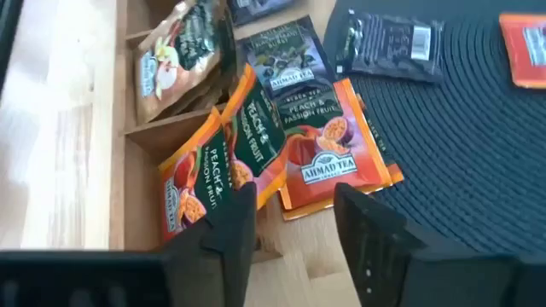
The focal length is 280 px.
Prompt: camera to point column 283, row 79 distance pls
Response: Around 21.2 centimeters.

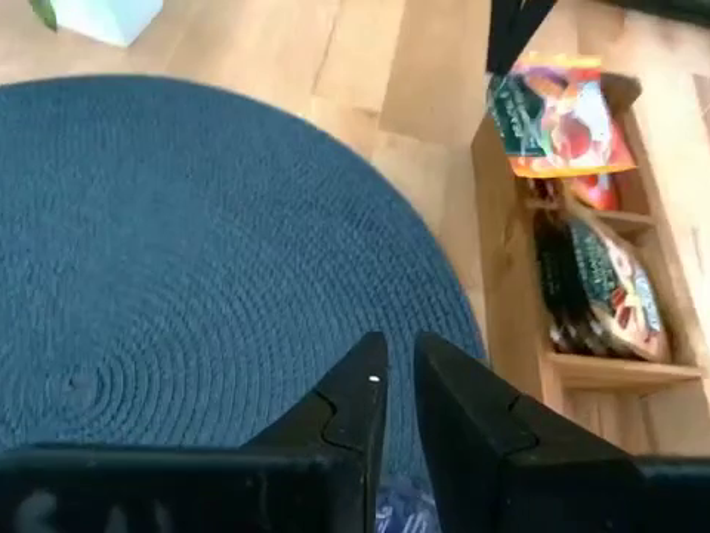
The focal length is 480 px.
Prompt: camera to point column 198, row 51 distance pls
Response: Around 31.5 centimeters.

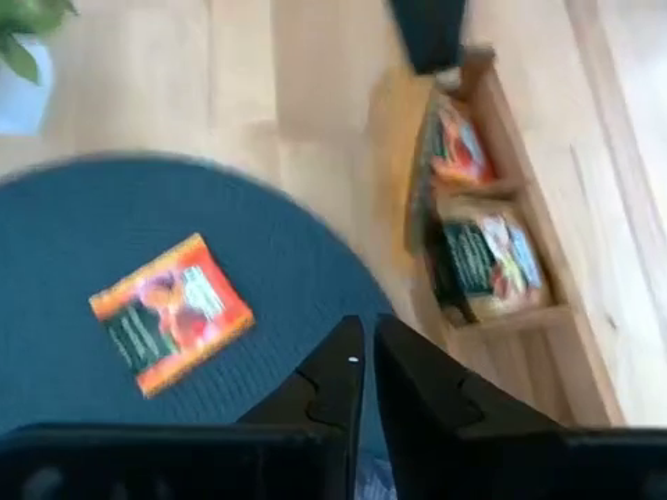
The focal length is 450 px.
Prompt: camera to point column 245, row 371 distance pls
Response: Around 26.7 centimeters.

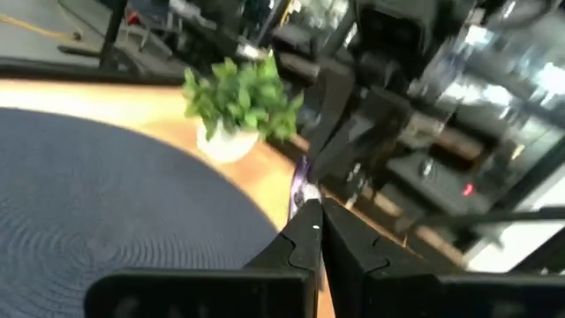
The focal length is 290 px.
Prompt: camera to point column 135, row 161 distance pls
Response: Around 32.5 centimeters.

